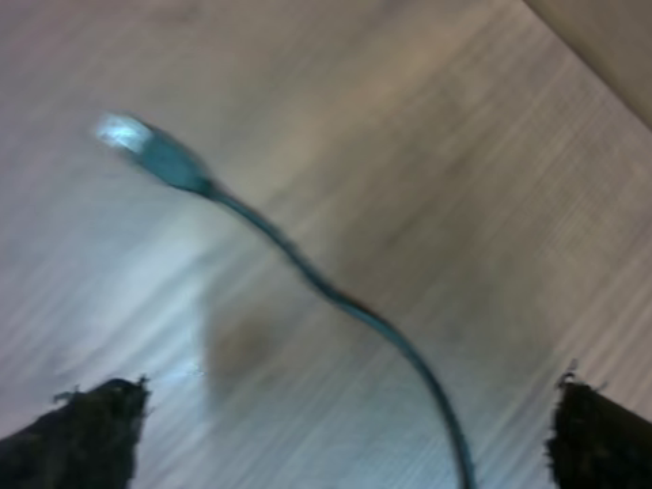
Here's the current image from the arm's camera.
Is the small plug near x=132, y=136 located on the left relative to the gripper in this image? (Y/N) Y
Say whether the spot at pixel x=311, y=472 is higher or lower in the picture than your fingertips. Lower
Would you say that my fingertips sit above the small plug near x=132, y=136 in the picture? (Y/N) N
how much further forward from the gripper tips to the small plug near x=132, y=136 11.0 centimeters
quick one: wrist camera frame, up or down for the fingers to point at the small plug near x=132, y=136 Up
